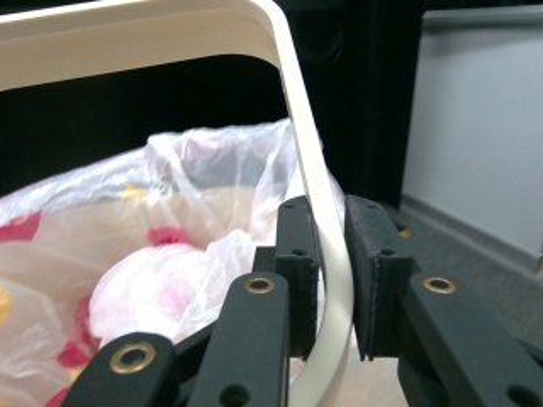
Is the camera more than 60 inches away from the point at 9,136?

no

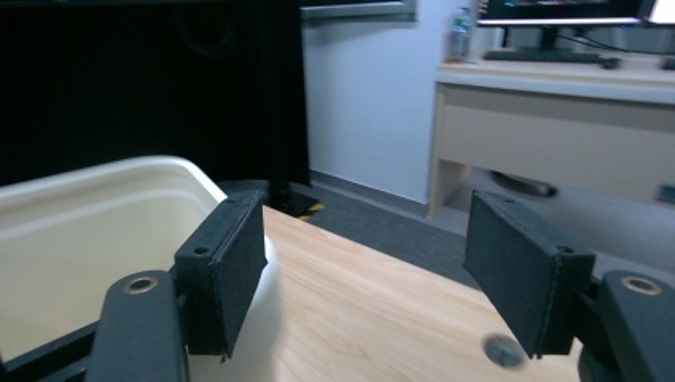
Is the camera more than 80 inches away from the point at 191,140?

no

